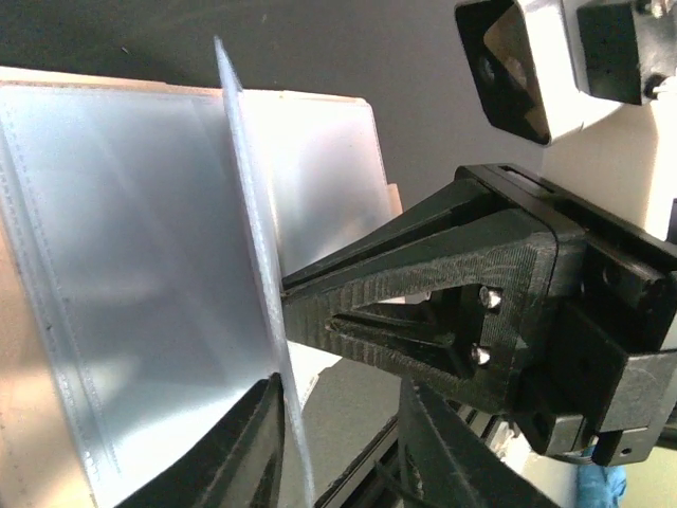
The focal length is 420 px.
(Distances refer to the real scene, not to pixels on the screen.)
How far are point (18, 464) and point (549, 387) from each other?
0.13 m

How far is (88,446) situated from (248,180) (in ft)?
0.26

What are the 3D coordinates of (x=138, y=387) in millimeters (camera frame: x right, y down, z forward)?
(-50, 33, 103)

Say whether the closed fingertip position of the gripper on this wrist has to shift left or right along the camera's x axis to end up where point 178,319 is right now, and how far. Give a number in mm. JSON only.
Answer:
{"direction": "left", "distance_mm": 44}

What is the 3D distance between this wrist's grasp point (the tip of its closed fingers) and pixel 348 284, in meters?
0.04

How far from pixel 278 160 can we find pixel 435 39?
0.588 feet

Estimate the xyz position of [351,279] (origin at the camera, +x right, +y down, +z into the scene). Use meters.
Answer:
(0.004, 0.007, 0.122)

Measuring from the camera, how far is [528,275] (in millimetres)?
109

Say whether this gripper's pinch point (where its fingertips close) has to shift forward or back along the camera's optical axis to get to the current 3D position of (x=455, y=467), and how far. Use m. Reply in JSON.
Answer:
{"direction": "back", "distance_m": 0.038}

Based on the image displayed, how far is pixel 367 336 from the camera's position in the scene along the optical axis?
13.3 cm

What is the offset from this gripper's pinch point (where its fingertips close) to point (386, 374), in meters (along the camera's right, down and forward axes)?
(0.023, 0.025, 0.110)

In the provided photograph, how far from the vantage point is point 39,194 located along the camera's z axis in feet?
0.28

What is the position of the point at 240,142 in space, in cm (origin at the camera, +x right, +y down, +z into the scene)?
(-2.9, -3.4, 12.3)

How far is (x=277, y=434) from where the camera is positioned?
93 mm

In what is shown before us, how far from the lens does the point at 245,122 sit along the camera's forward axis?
129mm

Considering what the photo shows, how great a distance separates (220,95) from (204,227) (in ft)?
0.14

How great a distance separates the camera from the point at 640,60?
0.09 meters

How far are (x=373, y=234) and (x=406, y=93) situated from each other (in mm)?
125

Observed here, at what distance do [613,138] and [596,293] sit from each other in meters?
0.04

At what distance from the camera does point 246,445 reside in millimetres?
67

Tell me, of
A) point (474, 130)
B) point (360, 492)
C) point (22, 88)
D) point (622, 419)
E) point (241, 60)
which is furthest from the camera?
point (474, 130)

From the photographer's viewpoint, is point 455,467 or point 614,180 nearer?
point 455,467

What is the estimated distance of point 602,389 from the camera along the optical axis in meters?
0.10

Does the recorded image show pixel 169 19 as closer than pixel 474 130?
Yes

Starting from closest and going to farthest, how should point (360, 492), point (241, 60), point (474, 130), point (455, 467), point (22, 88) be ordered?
1. point (455, 467)
2. point (22, 88)
3. point (241, 60)
4. point (360, 492)
5. point (474, 130)

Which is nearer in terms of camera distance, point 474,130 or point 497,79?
point 497,79

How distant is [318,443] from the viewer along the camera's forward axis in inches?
6.44
